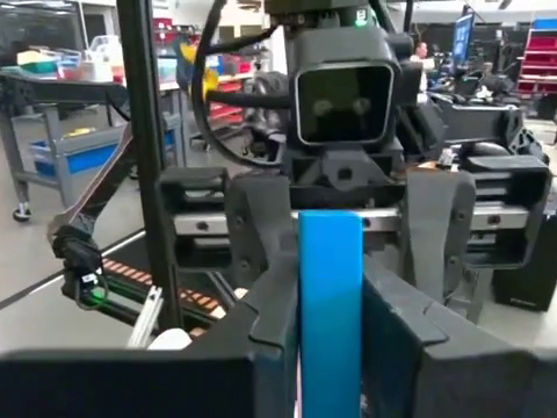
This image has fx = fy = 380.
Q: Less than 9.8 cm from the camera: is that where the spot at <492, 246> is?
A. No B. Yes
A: A. No
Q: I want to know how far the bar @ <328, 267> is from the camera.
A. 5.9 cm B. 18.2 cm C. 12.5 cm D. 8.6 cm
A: D. 8.6 cm
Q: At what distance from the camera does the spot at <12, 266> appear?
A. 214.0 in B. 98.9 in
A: B. 98.9 in
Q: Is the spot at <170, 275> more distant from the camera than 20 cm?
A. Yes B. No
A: A. Yes
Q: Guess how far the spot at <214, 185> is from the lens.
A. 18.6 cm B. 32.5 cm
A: A. 18.6 cm
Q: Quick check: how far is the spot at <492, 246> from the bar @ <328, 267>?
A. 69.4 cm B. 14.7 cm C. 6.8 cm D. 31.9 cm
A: B. 14.7 cm
